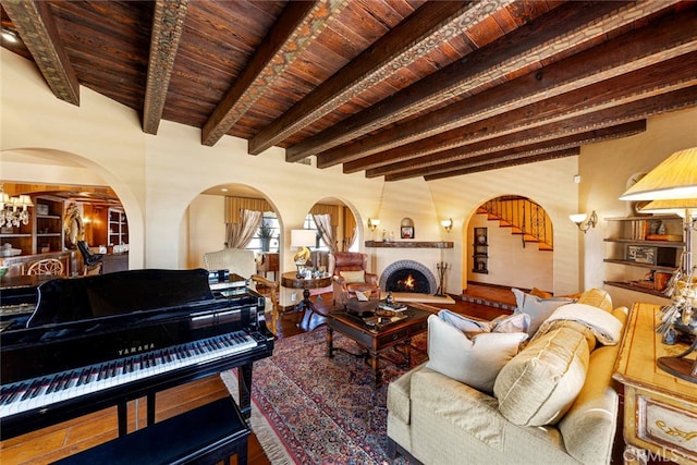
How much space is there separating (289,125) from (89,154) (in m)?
2.11

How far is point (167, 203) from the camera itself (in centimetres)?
334

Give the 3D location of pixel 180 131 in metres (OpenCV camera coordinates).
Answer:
(-2.23, -1.34, 3.44)

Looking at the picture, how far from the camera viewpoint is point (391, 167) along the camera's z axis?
4977 millimetres

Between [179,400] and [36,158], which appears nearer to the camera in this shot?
[179,400]

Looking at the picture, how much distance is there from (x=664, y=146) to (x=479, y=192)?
2.55 meters

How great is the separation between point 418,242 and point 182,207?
4.57 m

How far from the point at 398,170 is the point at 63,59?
14.1ft

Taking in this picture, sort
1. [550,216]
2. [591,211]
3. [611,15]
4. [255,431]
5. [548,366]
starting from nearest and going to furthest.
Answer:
1. [548,366]
2. [611,15]
3. [255,431]
4. [591,211]
5. [550,216]

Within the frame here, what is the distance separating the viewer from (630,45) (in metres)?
1.69

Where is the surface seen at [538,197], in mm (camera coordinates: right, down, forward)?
(3272, -600, 4469)

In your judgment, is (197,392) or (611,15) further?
(197,392)

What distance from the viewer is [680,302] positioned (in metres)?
1.24

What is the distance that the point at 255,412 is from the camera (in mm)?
2074

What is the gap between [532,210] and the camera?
20.9 feet

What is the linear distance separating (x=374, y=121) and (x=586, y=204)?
11.6 feet

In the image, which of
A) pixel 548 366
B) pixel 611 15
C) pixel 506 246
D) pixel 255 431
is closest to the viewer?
pixel 548 366

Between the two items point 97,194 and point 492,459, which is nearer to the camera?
point 492,459

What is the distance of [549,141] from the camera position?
3742mm

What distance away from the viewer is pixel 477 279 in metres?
7.31

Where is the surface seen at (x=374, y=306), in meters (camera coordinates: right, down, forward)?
(0.30, 0.86, 3.02)

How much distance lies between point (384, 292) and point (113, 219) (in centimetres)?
833

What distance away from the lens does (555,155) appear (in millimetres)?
4184
